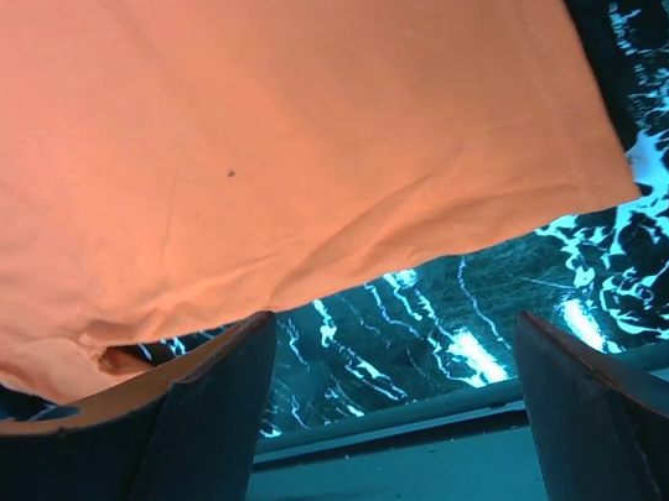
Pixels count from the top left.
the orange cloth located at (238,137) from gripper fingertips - 13.1cm
